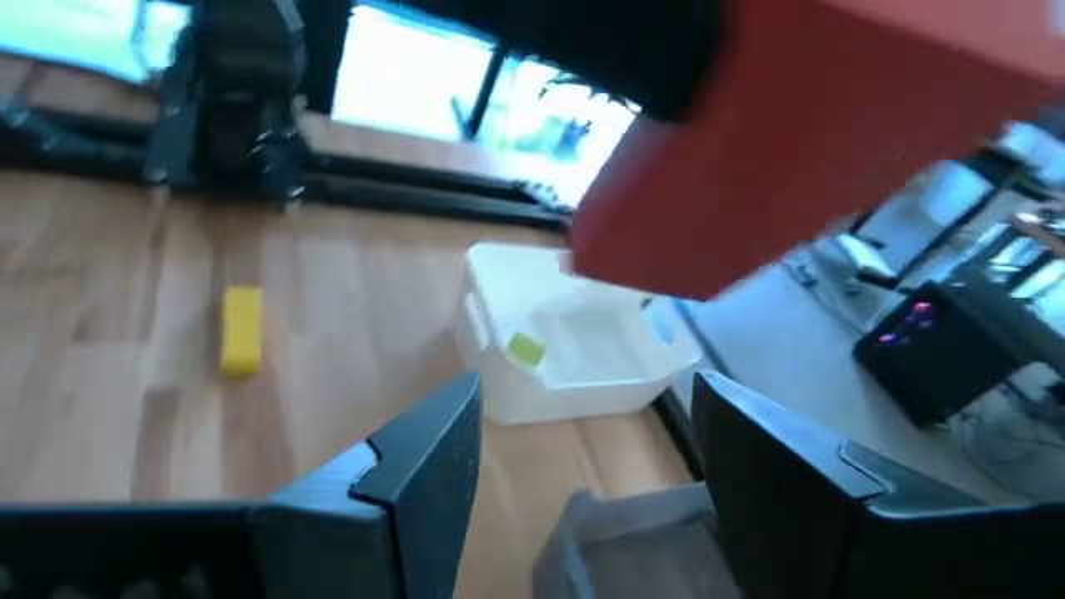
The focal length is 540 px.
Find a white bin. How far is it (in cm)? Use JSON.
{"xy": [616, 358], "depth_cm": 55.2}
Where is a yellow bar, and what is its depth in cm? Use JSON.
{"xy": [242, 305], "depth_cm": 40.8}
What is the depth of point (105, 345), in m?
0.36
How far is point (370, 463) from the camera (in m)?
0.07
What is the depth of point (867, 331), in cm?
301.1
